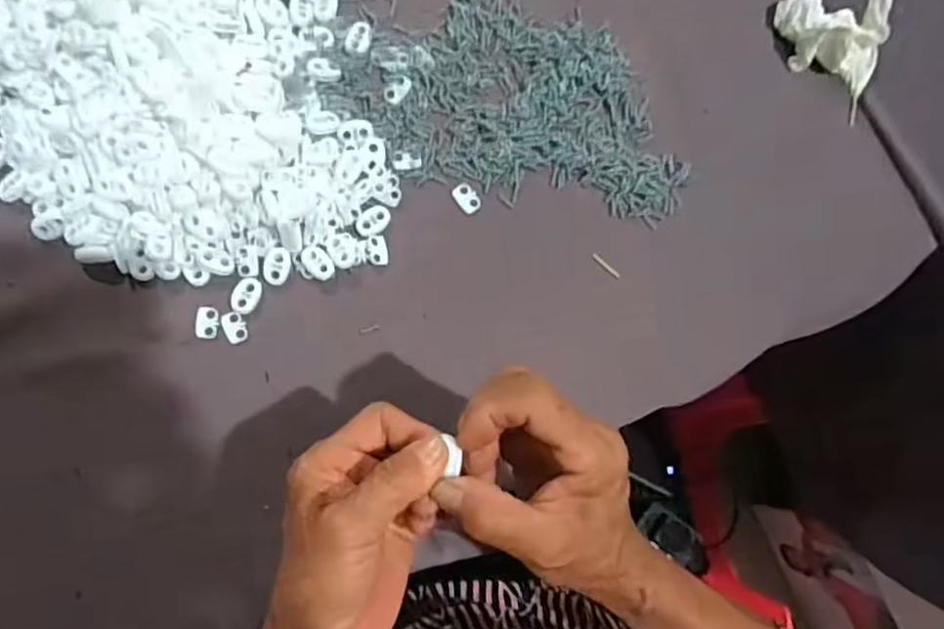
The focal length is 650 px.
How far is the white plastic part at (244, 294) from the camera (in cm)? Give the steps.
Opposite edges: (246, 277), (246, 315)
Physical size ≈ 2.2 cm
Apparent size = 315 - 277 = 38 px
Depth = focal length × physical size / apparent size = 650 × 2.2 / 38 = 37.6 cm
